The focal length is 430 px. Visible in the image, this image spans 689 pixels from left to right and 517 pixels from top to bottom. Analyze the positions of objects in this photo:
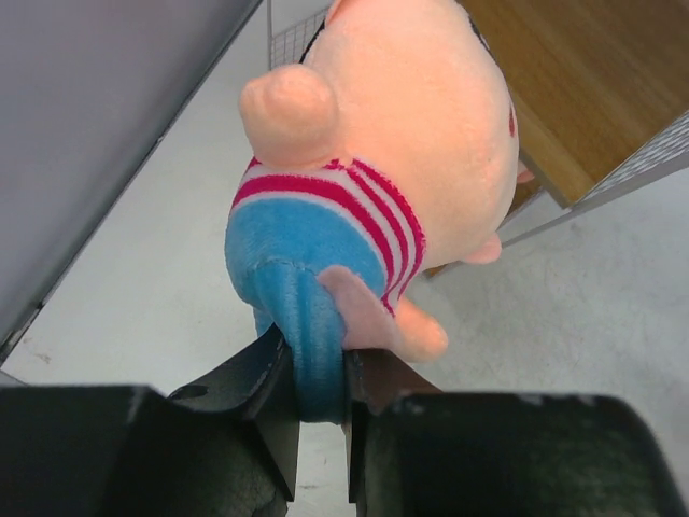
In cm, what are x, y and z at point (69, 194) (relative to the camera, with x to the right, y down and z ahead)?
(-26.9, -6.8, 41.3)

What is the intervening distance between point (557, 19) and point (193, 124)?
1.237 feet

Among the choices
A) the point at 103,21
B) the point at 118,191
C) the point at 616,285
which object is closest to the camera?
the point at 103,21

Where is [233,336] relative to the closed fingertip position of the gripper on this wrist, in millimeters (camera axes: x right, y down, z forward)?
(-109, 59, 292)

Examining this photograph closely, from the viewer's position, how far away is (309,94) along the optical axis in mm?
100

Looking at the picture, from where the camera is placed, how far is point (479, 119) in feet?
0.398

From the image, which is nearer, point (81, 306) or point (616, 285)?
point (81, 306)

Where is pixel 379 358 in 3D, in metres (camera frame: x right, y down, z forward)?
(0.008, 0.021, 0.095)

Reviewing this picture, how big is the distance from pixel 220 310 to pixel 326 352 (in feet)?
1.193

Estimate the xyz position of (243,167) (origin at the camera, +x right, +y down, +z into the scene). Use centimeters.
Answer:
(-11.2, -10.9, 48.1)

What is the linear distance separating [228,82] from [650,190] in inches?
21.80

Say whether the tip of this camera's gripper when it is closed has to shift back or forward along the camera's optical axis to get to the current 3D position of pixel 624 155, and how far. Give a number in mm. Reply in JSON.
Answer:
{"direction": "forward", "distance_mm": 97}

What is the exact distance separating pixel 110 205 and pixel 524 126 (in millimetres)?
421

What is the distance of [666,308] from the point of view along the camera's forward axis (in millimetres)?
514

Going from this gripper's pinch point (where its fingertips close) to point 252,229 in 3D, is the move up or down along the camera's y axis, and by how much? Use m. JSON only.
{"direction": "up", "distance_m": 0.026}

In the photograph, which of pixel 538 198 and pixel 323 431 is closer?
pixel 323 431

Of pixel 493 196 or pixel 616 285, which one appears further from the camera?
pixel 616 285

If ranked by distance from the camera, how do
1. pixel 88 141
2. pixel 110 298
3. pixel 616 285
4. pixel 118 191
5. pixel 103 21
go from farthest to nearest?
pixel 616 285
pixel 118 191
pixel 110 298
pixel 88 141
pixel 103 21

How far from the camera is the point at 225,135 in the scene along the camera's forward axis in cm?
48.6

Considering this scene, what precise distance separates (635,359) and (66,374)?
62.5cm

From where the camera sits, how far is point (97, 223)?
45.4 cm

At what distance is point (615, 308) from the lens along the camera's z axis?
0.505 meters

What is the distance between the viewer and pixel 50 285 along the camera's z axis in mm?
433

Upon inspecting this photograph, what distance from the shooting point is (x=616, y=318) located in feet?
1.649

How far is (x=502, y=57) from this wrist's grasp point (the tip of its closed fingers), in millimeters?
201

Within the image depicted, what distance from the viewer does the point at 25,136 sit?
1.082ft

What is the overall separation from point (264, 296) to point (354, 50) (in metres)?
0.074
